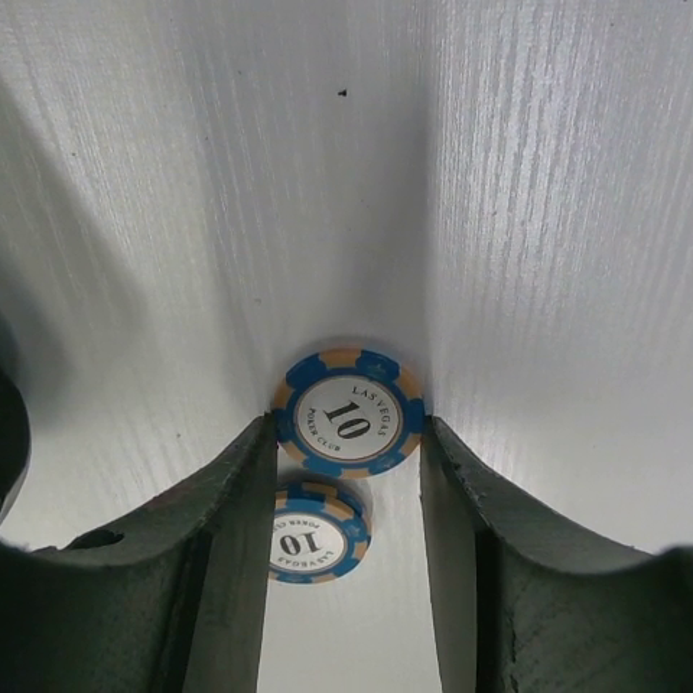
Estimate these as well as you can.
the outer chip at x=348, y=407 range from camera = 14.0 cm
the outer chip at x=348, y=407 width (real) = 3.7 cm
